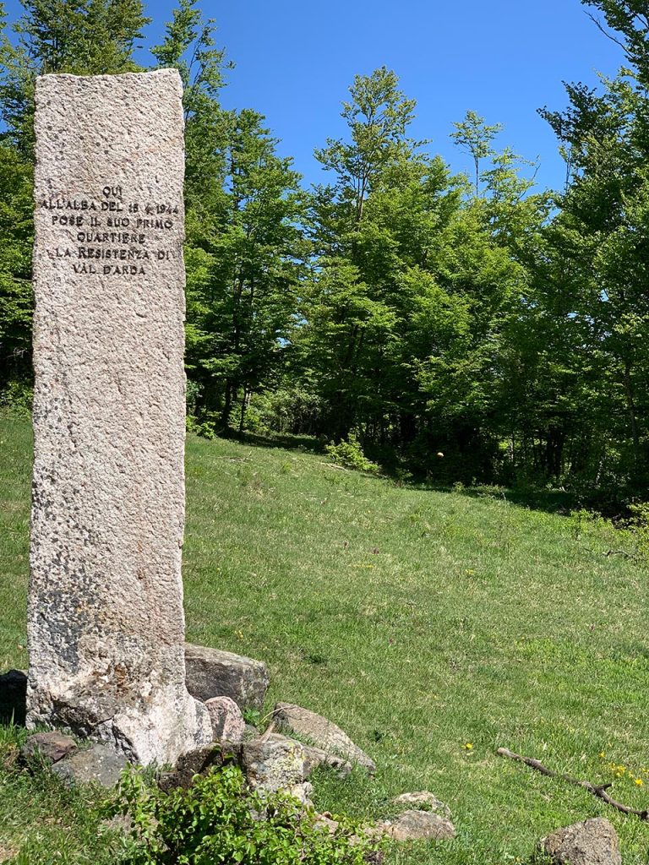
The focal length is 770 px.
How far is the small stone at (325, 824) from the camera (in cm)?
485.2
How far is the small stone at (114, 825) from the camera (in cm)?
487.5
